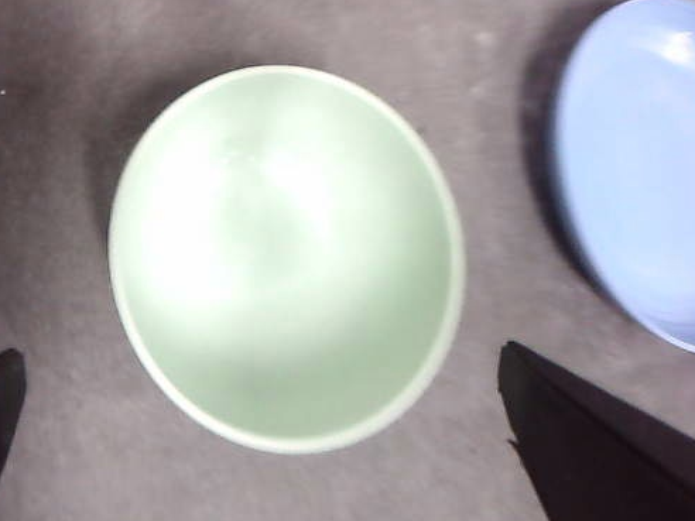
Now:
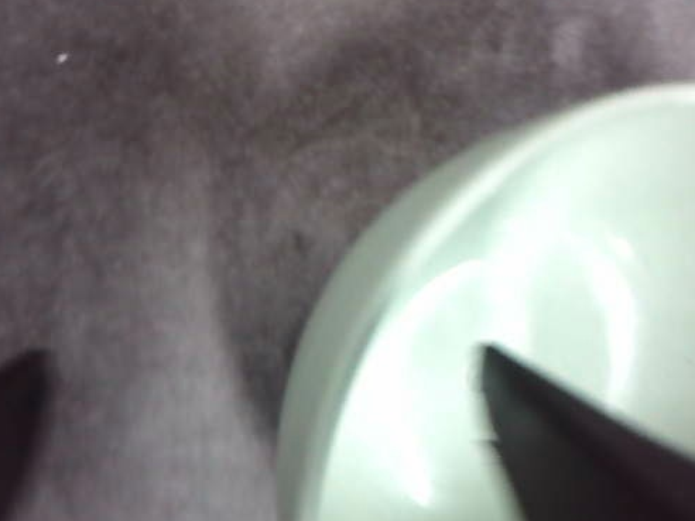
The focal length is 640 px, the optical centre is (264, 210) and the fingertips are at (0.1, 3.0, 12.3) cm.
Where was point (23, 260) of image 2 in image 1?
out of view
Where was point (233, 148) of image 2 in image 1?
[96, 134]
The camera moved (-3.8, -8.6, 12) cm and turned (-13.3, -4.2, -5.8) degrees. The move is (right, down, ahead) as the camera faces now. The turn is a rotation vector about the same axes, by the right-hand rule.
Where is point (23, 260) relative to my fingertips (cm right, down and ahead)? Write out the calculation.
Same point in image 1: out of view, so can't triangulate
Depth by eye ≈ 13.1 cm
Right of the camera = (x - centre x) * depth / focal length = (23 - 264) * 13.1 / 640 = -4.9 cm
Down from the camera = (y - centre y) * depth / focal length = (260 - 210) * 13.1 / 640 = 1.0 cm
From the fingertips = (right, down, depth) - fingertips = (-4.9, 1.0, 13.1) - (0.1, 3.0, 12.3) = (-5.0, -2.0, 0.8) cm
Between the fingers? no
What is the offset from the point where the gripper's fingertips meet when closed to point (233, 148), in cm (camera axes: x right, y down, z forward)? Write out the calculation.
Same point in image 1: (96, 134)
Lens distortion: small
Without the rotation = (96, 134) rotated by (13.3, 4.2, 5.8) degrees = (154, -36)
Parallax in y = -36 - 148 = -184 px
Pixels from centre = -36 - 210 = -246 px
Depth = (focal length * move down - pixels from centre * move ahead) / parallax = (640 * (-8.6) - (-246) * 12) / (-184) = (-5504 - (-2952)) / (-184) = -2552 / (-184) = 13.9 cm
Right of the camera = (x - centre x) * depth / focal length = (233 - 264) * 13.9 / 640 = -0.7 cm
Down from the camera = (y - centre y) * depth / focal length = (148 - 210) * 13.9 / 640 = -1.3 cm
From the fingertips = (right, down, depth) - fingertips = (-0.7, -1.3, 13.9) - (0.1, 3.0, 12.3) = (-0.8, -4.3, 1.6) cm
Between the fingers? no
